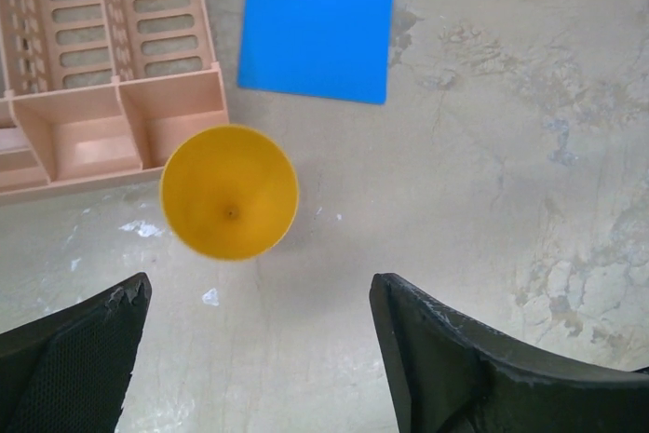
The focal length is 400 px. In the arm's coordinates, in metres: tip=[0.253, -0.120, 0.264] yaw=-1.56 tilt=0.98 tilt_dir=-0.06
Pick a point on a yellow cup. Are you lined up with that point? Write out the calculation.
Yellow cup: at (230, 179)
Going straight down, the gripper lands at: (254, 274)
Gap right in the picture ≈ -0.022 m
Gap up in the picture ≈ 0.074 m
Picture right, in the arm's axes = (cos(yaw), sin(yaw)) = (cos(-1.56), sin(-1.56)) = (0.011, -1.000)
Picture up, in the arm's axes = (-sin(yaw), cos(yaw)) = (1.000, 0.011)
Move = gap right * picture right + gap up * picture up = -0.022 * (0.011, -1.000) + 0.074 * (1.000, 0.011) = (0.074, 0.023) m
New position = tip + move = (0.253, -0.120) + (0.074, 0.023) = (0.327, -0.097) m
Distance to move = sqrt(0.074^2 + 0.023^2) = 0.077 m
Lined up (within 0.02 m)? 0.077 >= 0.02, so no
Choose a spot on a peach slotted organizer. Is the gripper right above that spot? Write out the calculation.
Peach slotted organizer: at (114, 84)
Going straight down, the gripper lands at: (254, 274)
Gap right in the picture ≈ -0.114 m
Gap up in the picture ≈ 0.148 m
Picture right, in the arm's axes = (cos(yaw), sin(yaw)) = (cos(-1.56), sin(-1.56)) = (0.011, -1.000)
Picture up, in the arm's axes = (-sin(yaw), cos(yaw)) = (1.000, 0.011)
Move = gap right * picture right + gap up * picture up = -0.114 * (0.011, -1.000) + 0.148 * (1.000, 0.011) = (0.147, 0.116) m
New position = tip + move = (0.253, -0.120) + (0.147, 0.116) = (0.400, -0.004) m
Distance to move = sqrt(0.147^2 + 0.116^2) = 0.187 m
Lined up (within 0.02 m)? 0.187 >= 0.02, so no
